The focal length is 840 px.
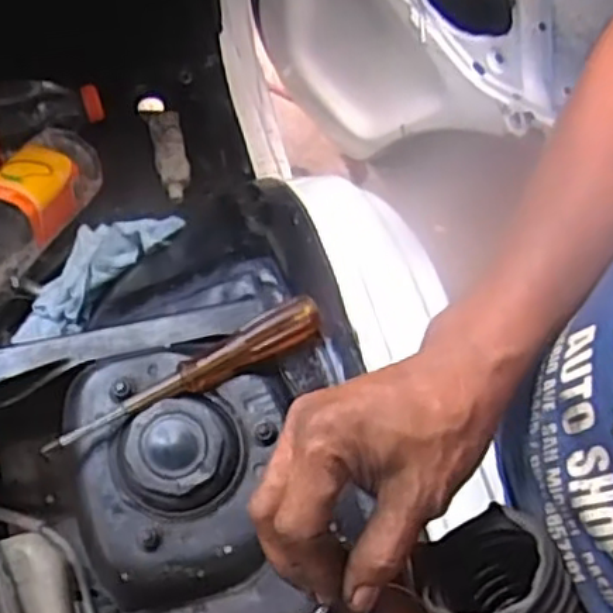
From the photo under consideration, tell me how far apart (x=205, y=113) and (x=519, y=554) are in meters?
0.699

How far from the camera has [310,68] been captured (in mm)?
945

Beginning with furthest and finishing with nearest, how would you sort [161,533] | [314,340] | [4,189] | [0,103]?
[0,103], [4,189], [314,340], [161,533]

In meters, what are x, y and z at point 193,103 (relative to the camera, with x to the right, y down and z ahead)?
(-0.131, -0.232, 0.982)

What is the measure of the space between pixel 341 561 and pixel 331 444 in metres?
0.057

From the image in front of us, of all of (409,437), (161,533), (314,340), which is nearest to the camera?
(409,437)

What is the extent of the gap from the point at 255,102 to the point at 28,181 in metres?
0.344

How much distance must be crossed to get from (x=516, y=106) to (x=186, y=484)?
16.17 inches

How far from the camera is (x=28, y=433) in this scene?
0.756 metres

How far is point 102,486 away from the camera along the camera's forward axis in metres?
0.557

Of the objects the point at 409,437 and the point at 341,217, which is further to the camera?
the point at 341,217

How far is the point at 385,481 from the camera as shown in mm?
374

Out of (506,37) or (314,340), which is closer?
(314,340)

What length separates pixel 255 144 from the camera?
998 millimetres

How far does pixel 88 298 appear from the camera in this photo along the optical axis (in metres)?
0.755

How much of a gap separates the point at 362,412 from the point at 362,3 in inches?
21.50

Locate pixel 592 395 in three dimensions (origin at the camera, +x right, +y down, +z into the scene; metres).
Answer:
(0.121, 0.038, 0.356)

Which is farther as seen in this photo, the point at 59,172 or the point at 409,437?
the point at 59,172

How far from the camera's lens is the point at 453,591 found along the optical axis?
414mm

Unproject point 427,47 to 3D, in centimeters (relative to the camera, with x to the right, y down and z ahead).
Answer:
(10.6, -22.7, 75.9)

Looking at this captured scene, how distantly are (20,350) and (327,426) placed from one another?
0.988ft

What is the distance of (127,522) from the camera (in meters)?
0.549

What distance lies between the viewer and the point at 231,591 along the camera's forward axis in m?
0.552
